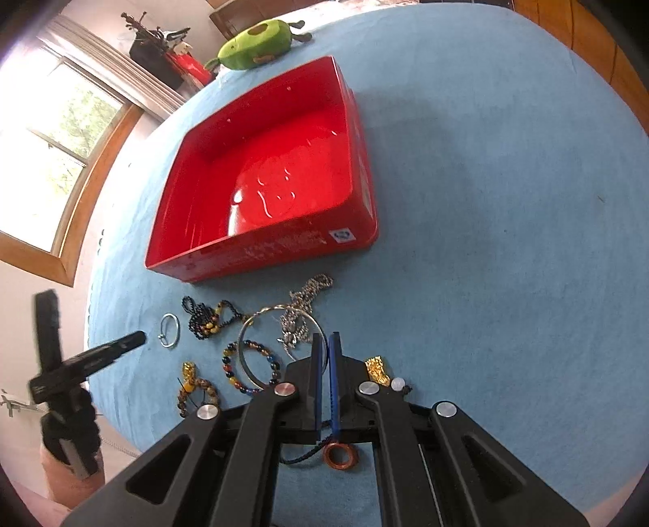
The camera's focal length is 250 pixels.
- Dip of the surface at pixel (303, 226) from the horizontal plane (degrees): 90
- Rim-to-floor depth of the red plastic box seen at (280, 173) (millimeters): 66
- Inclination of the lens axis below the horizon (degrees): 61
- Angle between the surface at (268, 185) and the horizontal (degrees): 1
